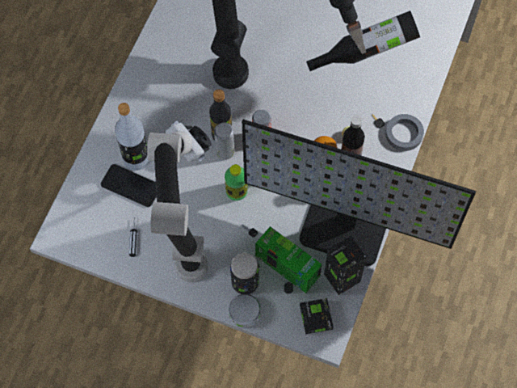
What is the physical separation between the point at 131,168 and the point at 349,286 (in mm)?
702

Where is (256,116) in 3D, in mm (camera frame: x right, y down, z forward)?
(-6, -213, 2962)

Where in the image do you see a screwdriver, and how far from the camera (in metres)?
(132, 242), 2.935 metres

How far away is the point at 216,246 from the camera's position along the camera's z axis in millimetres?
2949

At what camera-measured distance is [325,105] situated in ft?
10.26

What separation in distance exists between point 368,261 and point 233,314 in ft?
1.30

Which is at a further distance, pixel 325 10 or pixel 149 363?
pixel 149 363

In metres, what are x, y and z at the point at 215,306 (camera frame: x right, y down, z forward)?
(-0.116, 0.302, 2.879)

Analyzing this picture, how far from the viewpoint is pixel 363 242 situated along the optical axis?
294.1cm

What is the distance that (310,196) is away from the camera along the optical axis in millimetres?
2840

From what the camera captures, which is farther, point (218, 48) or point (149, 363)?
point (149, 363)

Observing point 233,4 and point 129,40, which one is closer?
point 233,4

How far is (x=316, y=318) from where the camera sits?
2.84 metres

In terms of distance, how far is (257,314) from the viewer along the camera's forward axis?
2.83m

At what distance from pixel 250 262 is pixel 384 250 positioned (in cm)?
104.1

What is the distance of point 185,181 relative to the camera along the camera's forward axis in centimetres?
303.1

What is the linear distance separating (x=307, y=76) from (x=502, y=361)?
1.19 m

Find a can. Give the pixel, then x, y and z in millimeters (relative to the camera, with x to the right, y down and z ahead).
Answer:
(224, 141), at (-94, -145, 2946)

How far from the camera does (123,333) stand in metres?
3.60
